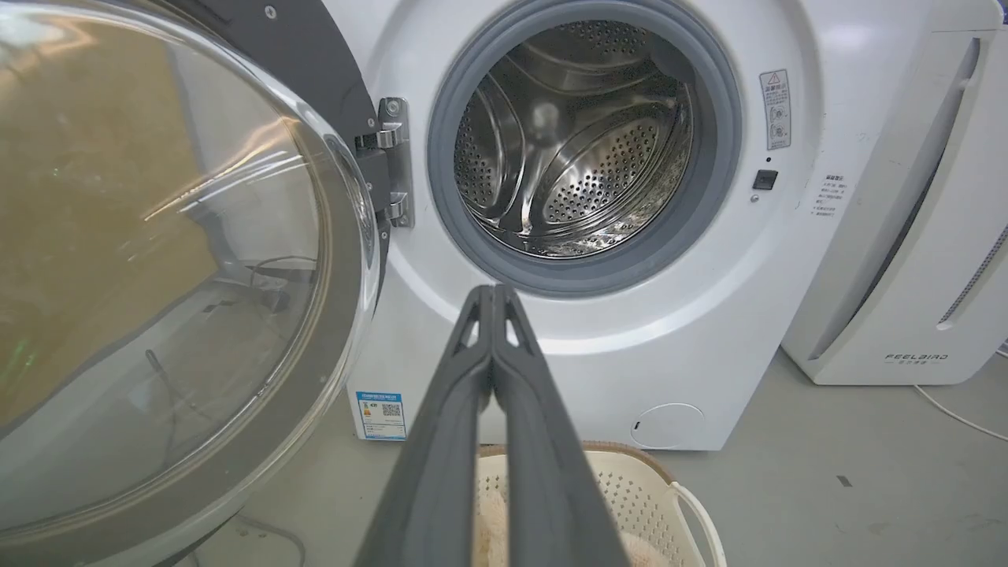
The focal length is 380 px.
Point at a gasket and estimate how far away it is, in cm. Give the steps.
Position in the image: (450, 198)
Endpoints: (428, 148), (739, 148)
Size in pixels = 739 - 428 = 311 px
Physical size ≈ 33.7 cm
Distance from the camera = focal length · physical size / size in pixels = 380 · 33.7 / 311 = 41.2 cm
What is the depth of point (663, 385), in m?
0.555
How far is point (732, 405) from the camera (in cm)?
57.8
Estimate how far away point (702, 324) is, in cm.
49.9
